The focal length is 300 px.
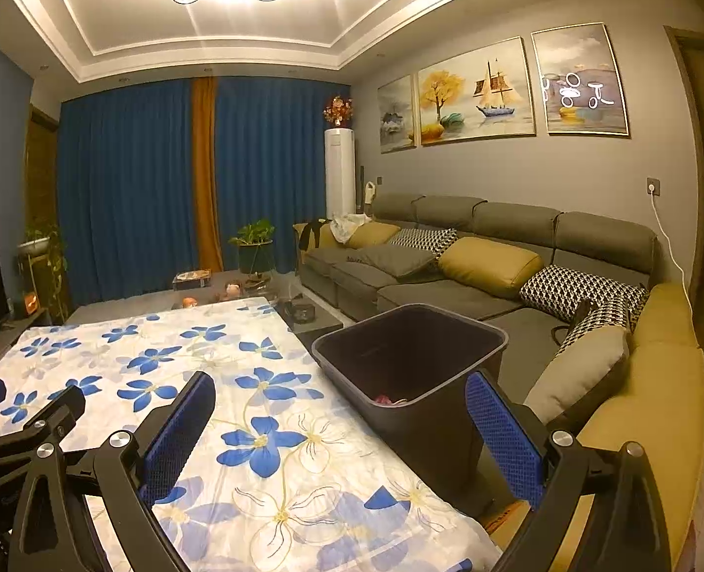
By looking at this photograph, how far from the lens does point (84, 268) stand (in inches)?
92.69

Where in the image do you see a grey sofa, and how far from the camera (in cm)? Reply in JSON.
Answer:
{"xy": [514, 222], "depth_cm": 166.7}

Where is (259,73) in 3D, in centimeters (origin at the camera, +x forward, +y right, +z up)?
(269.9, -100.5, 239.1)

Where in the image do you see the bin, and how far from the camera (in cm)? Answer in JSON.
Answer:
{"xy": [413, 363], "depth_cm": 55.9}

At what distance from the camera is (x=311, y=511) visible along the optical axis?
0.713 ft

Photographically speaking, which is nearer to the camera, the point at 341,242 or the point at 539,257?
the point at 539,257

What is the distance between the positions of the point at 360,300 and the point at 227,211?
2033 mm

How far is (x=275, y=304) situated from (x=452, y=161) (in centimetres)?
192.9

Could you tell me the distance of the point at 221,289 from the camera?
1580mm

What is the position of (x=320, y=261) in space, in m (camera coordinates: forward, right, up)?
(2.432, -0.250, 0.194)

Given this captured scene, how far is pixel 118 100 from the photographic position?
2.082 m

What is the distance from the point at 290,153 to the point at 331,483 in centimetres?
352.1

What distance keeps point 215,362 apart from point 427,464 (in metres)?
0.367

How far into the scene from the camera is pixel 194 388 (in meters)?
0.090

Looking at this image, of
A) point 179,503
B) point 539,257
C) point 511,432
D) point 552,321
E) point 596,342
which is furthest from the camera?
point 539,257

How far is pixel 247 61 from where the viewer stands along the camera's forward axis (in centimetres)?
234.7

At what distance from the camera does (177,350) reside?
496mm

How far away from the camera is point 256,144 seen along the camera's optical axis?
3033 mm

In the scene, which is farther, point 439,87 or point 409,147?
point 409,147
